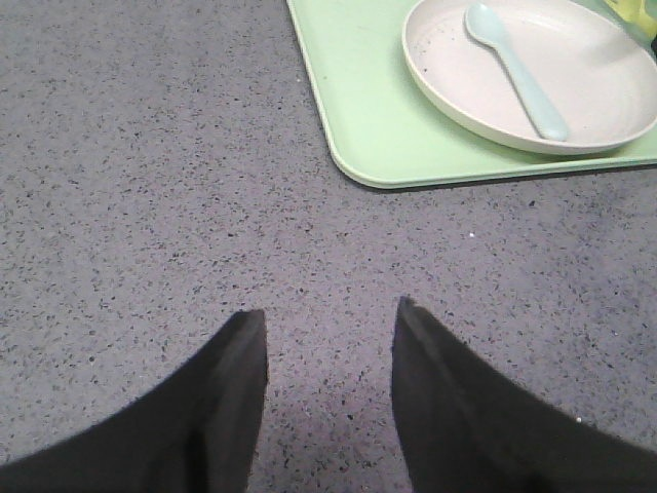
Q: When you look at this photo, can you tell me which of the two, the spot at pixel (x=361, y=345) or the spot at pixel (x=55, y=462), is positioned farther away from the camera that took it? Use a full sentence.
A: Checking the spot at pixel (x=361, y=345) against the spot at pixel (x=55, y=462), the farther from the camera turns out to be the spot at pixel (x=361, y=345).
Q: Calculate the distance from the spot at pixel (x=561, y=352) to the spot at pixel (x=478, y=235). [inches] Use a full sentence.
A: Between the spot at pixel (x=561, y=352) and the spot at pixel (x=478, y=235), the distance is 3.1in.
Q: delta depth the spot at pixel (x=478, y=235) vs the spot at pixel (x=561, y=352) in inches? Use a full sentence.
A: How much farther the spot at pixel (x=478, y=235) is than the spot at pixel (x=561, y=352) from the camera: 1.6in.
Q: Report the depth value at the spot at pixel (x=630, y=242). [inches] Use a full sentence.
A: The camera's distance to the spot at pixel (x=630, y=242) comes out to 12.5in.
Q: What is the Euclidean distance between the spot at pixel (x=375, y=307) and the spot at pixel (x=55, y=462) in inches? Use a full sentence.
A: In the real scene, the spot at pixel (x=375, y=307) and the spot at pixel (x=55, y=462) are separated by 8.6in, point to point.
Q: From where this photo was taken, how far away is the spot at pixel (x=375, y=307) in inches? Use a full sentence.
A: The picture puts the spot at pixel (x=375, y=307) at a depth of 10.7in.
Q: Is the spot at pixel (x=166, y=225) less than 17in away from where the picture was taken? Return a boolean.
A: true
